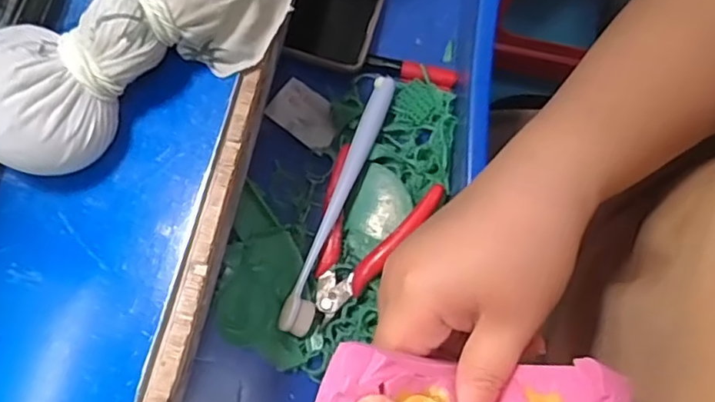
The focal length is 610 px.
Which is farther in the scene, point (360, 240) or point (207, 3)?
point (360, 240)

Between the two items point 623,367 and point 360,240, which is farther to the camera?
point 360,240

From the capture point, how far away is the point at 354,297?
0.400 m

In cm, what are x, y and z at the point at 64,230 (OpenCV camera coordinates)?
(-13.4, 1.3, 27.2)

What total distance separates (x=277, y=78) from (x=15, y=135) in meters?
0.226

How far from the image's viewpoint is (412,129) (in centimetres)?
42.8

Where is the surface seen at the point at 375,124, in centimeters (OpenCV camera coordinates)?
(1.2, -5.3, 42.2)

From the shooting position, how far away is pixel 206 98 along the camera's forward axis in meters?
0.286

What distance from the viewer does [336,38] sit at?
542 mm

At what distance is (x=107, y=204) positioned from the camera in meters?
0.275

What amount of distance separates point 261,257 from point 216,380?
0.279 ft

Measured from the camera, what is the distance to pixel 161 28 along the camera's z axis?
25.2cm

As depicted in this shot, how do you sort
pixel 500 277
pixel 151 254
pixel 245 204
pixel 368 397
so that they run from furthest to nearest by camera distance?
pixel 245 204
pixel 151 254
pixel 500 277
pixel 368 397

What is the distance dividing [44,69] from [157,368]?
0.134 metres

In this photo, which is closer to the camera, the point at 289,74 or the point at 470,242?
the point at 470,242

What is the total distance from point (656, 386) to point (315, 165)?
250 mm

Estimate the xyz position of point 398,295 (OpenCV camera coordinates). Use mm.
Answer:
(16, 38, 242)

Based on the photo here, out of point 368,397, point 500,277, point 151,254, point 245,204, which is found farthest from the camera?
point 245,204

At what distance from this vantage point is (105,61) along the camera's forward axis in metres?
0.249

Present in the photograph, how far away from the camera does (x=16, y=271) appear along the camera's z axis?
0.269 m

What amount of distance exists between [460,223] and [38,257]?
0.620ft

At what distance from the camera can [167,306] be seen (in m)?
0.265

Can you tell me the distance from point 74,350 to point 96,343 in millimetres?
10
